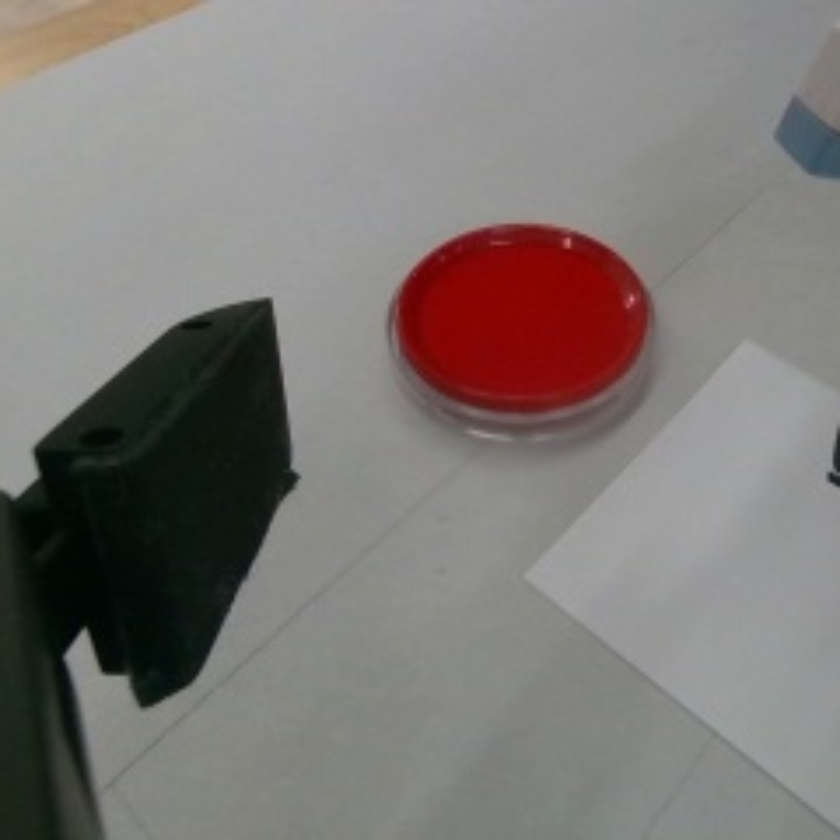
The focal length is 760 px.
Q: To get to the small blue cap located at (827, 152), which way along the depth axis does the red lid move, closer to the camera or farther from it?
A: closer
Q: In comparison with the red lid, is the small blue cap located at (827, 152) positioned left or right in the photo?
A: right
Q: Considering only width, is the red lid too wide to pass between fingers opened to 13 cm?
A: Nope
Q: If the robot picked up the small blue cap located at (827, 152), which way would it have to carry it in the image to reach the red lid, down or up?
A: down
